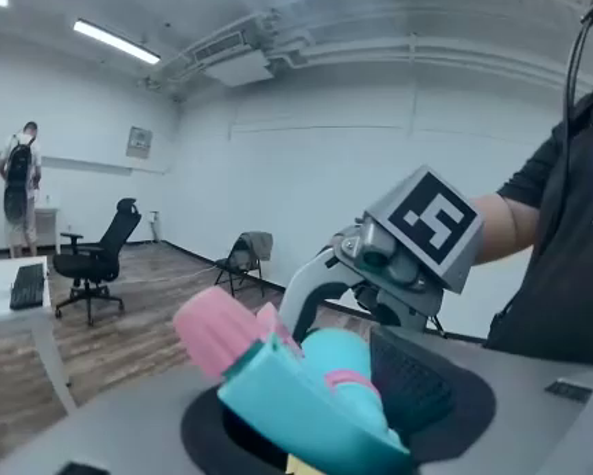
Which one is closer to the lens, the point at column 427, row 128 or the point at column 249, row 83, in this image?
The point at column 427, row 128

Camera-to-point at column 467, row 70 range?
1.61 metres

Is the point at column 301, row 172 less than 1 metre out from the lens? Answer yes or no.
No

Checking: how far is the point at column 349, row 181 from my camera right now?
2.59 metres

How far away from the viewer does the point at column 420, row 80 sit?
1.95 metres

